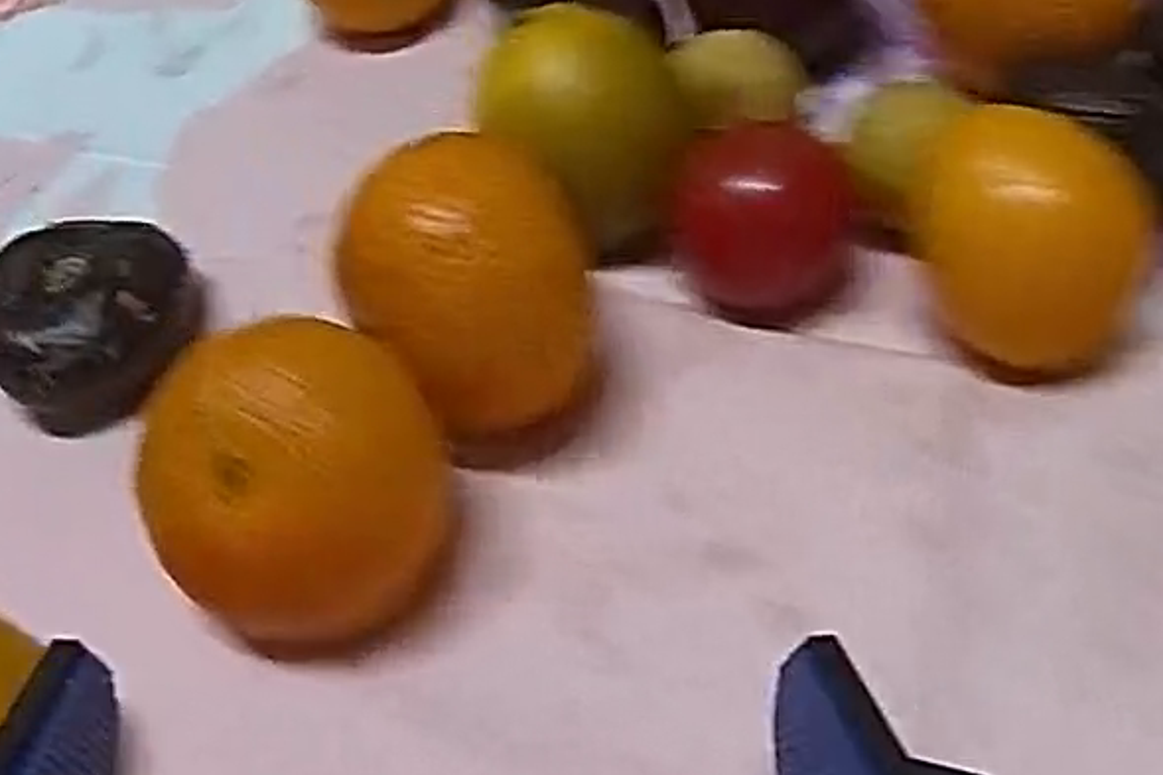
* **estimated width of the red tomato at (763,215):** 3cm
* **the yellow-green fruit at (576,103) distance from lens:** 19cm
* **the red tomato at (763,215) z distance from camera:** 18cm
